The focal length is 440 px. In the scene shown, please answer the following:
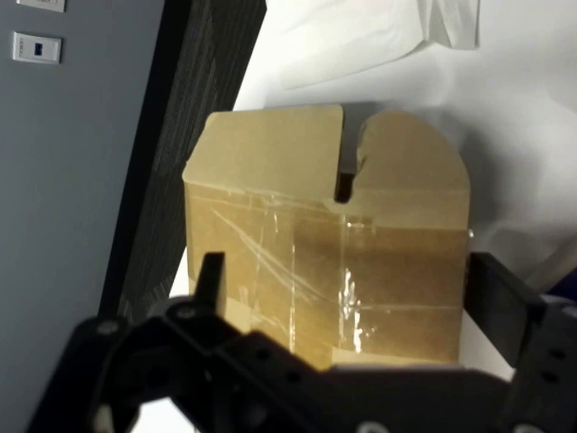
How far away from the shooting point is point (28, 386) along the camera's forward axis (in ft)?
5.984

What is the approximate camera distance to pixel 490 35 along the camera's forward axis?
18.4 cm

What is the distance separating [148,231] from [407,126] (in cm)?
166.3

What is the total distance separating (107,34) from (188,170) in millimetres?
1246

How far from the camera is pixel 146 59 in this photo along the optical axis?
1.383m

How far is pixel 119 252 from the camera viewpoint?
1.769 m

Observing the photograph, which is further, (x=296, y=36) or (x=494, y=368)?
(x=296, y=36)

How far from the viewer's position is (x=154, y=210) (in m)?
1.665

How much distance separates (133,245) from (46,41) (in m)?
0.877

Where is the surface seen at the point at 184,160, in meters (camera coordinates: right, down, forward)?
(-0.363, -0.193, 1.511)

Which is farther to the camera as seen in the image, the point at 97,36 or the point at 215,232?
the point at 97,36

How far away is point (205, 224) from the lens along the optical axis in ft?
0.660

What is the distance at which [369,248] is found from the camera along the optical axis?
14.8 centimetres

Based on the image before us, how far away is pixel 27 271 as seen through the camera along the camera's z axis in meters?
1.498

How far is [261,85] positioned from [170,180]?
1.385m

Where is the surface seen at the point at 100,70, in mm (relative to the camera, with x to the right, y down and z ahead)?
(-566, -439, 1291)

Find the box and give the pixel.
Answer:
(400, 271)
